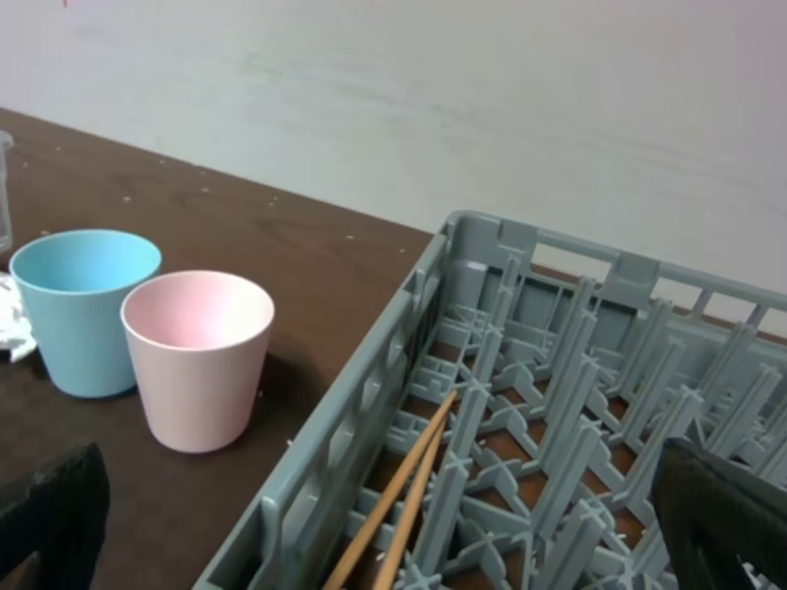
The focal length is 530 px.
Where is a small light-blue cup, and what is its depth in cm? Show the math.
Pixel: (77, 269)
Endpoints: (85, 230), (85, 397)
Size in pixels = 397 − 230 = 167 px
True size ≈ 10.2 cm
Depth = focal length × true size ÷ size in pixels = 530 × 10.2 ÷ 167 = 32.4 cm
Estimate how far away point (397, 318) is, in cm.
28.3
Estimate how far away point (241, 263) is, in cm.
50.8
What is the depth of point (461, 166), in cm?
59.5
